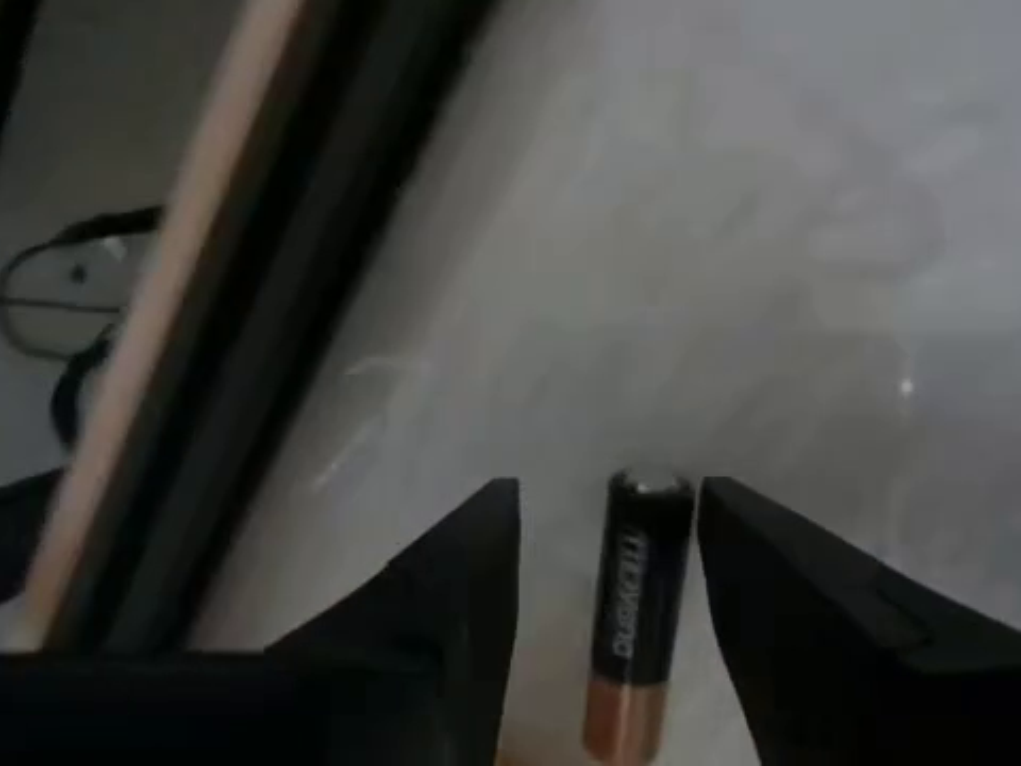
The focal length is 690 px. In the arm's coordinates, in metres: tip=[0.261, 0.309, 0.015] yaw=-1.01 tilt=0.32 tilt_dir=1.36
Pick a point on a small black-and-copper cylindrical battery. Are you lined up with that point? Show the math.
Small black-and-copper cylindrical battery: at (647, 530)
Spot straight below the gripper: (604, 509)
Error right in the image ≈ 0.008 m
Error up in the image ≈ -0.001 m
Image right, in the arm's axes = (cos(yaw), sin(yaw)) = (cos(-1.01), sin(-1.01)) = (0.532, -0.847)
Image up, in the arm's axes = (-sin(yaw), cos(yaw)) = (0.847, 0.532)
Move = error right · image right + error up · image up = 0.008 · (0.532, -0.847) + (-0.001) · (0.847, 0.532) = (0.003, -0.007) m
New position = tip + move = (0.261, 0.309) + (0.003, -0.007) = (0.264, 0.302) m
Distance to move = √(0.003² + (-0.007)²) = 0.008 m
Lined up (within 0.02 m)? 0.008 < 0.02, so yes
